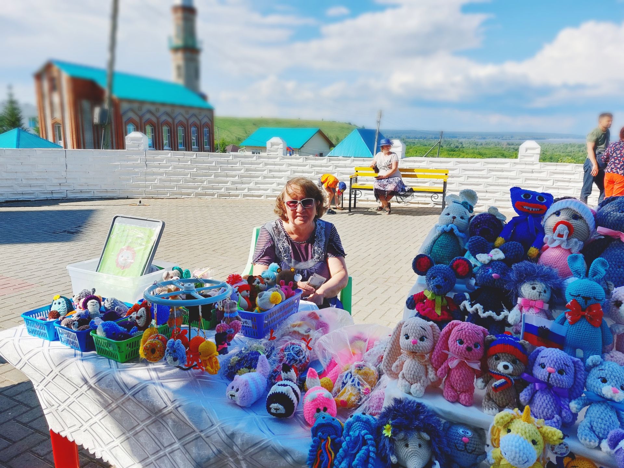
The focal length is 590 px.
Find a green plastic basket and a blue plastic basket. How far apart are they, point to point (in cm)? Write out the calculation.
Green plastic basket: at (123, 346), depth: about 194.6 cm
Blue plastic basket: at (268, 318), depth: about 222.2 cm
Offset in the image plane: about 46.5 cm
Depth offset = 222.2 - 194.6 = 27.6 cm
Total distance = sqrt(offset in the image plane^2 + depth offset^2) = sqrt(46.5^2 + 27.6^2) = 54.1 cm
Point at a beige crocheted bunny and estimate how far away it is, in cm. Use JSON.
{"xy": [412, 355], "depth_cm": 167.0}
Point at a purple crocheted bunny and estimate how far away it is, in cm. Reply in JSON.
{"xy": [553, 385], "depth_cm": 149.8}
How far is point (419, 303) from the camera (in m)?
1.870
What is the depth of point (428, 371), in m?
1.638
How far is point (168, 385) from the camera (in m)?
1.853
